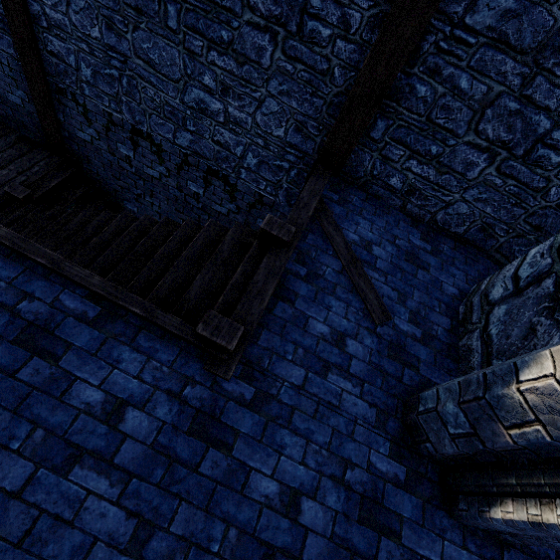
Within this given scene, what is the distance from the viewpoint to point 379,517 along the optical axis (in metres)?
2.54

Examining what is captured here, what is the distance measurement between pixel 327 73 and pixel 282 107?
29.1 inches

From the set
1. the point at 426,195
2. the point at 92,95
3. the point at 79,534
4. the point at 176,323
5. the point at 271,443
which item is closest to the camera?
the point at 79,534

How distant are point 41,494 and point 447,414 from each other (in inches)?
116

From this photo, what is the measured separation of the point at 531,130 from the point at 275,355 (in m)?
3.76

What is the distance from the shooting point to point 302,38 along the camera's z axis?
12.3 feet

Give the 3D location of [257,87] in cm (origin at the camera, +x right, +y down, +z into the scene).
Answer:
(-32, -261, 432)

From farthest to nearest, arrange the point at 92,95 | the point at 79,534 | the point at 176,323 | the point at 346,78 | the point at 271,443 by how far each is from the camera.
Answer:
the point at 92,95 → the point at 346,78 → the point at 176,323 → the point at 271,443 → the point at 79,534

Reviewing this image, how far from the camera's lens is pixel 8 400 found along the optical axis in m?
2.16

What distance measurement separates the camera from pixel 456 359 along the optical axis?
12.0ft

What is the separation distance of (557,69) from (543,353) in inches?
117

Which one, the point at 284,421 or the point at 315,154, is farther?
the point at 315,154

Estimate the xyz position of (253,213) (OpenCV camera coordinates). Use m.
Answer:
(-0.52, -1.26, 6.02)

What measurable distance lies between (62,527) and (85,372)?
97 centimetres

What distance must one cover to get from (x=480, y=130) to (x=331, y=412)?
3605 mm

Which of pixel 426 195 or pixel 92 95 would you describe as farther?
pixel 92 95

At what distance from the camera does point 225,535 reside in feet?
7.09

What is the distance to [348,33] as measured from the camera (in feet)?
11.7

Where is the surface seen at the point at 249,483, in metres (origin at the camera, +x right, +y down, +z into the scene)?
(-0.24, 1.53, 2.37)

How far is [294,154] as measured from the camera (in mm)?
4849

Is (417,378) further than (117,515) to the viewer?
Yes

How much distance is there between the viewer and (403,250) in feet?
14.5

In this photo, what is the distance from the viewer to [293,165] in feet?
16.4
